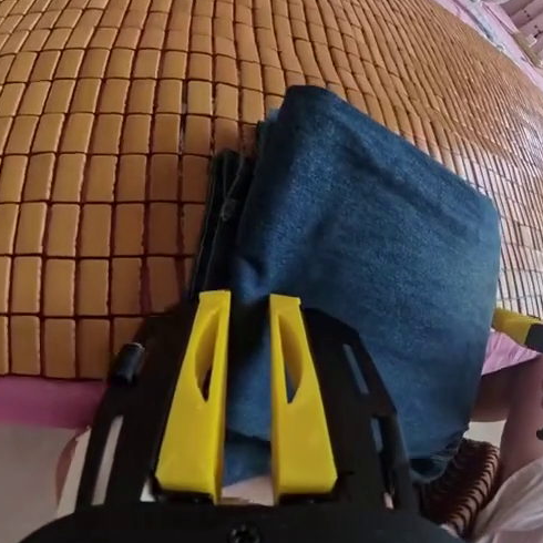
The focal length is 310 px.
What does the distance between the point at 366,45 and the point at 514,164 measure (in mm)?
376

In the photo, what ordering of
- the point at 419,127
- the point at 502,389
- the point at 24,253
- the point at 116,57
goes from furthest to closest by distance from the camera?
1. the point at 502,389
2. the point at 419,127
3. the point at 116,57
4. the point at 24,253

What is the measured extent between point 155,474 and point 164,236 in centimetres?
17.6

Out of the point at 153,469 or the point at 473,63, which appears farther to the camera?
the point at 473,63

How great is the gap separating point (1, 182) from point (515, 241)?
63.9cm

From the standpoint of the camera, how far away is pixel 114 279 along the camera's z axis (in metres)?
0.193

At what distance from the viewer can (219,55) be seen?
0.267m

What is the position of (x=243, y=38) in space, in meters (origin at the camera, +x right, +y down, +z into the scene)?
(-0.028, -0.259, 0.291)

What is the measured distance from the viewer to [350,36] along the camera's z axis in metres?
0.366

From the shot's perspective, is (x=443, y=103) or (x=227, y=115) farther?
(x=443, y=103)

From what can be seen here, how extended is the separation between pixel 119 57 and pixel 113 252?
0.192m

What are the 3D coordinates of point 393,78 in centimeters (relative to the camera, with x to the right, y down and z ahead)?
(17.8, -28.0, 38.5)

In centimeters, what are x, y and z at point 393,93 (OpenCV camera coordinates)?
(16.6, -24.0, 36.7)

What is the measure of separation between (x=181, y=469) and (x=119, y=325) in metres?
0.153

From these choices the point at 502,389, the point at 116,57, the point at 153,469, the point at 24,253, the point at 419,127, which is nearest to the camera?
the point at 153,469

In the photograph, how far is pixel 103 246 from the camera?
0.195 meters

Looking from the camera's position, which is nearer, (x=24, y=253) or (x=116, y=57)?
(x=24, y=253)

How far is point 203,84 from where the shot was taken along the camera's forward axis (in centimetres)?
24.9

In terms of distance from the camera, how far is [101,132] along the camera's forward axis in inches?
8.27

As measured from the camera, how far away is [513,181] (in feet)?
1.530

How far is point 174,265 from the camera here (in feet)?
0.683

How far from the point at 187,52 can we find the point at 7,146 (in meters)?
0.187

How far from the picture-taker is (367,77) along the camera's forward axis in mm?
356
